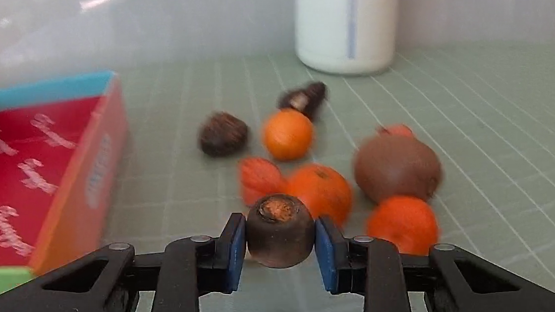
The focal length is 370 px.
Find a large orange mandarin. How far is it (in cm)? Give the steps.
Position in the image: (324, 190)
Edges: (297, 169), (348, 215)
Size in the image = √((348 − 297)² + (215 − 169)²) = 69 px
True size ≈ 3.8 cm
Distance = focal length × true size / size in the image = 370 × 3.8 / 69 = 20.4 cm
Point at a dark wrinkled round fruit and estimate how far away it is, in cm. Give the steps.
Position in the image: (222, 134)
Edges: (198, 134), (248, 134)
Size in the image = 248 − 198 = 50 px
True size ≈ 3.8 cm
Distance = focal length × true size / size in the image = 370 × 3.8 / 50 = 28.1 cm
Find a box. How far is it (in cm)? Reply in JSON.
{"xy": [2, 199], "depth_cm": 22.4}
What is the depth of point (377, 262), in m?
0.087
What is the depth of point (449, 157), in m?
0.273
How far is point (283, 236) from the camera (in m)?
0.123
